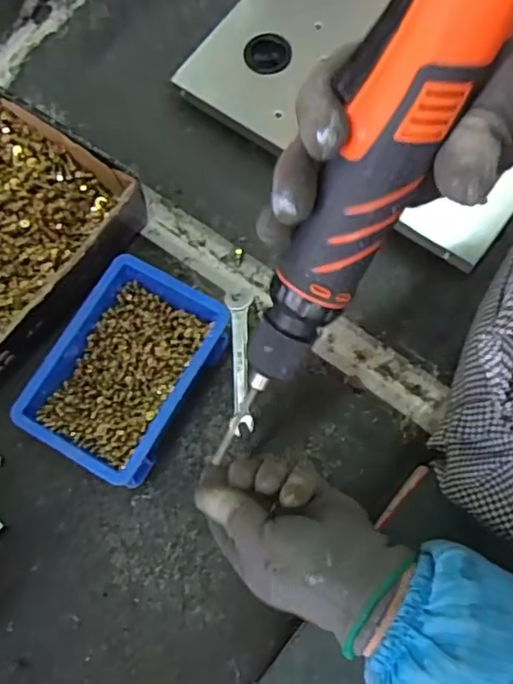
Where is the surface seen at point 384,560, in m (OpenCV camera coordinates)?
(0.074, 0.127, 0.334)

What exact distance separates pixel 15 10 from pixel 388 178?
0.525 metres

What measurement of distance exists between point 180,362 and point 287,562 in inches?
6.68

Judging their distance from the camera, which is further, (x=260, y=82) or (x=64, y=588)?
(x=260, y=82)

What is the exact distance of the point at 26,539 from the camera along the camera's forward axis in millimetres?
421

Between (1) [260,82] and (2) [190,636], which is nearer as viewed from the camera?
(2) [190,636]

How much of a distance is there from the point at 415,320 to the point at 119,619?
12.48 inches

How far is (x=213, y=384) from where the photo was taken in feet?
1.511

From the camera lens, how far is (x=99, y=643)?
1.304 ft

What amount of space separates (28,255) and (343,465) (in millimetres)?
302

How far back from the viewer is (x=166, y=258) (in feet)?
1.629

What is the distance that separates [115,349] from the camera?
0.437 meters

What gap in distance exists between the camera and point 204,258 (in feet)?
1.631

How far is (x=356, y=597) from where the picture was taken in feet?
1.028

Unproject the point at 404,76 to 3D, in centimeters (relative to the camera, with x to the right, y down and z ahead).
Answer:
(5.6, -10.1, 23.5)

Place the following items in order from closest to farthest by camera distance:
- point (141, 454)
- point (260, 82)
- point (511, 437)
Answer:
1. point (511, 437)
2. point (141, 454)
3. point (260, 82)

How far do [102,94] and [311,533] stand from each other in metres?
0.439

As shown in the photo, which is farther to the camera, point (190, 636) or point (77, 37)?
point (77, 37)

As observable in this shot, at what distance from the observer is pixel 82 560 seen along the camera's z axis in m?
0.417

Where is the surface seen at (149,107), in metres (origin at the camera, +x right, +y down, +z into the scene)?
(-0.100, -0.214, 0.551)

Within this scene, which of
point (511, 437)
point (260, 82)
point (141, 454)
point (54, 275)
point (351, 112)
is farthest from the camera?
point (260, 82)

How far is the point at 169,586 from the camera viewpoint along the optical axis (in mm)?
408

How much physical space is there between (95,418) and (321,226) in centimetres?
24.0
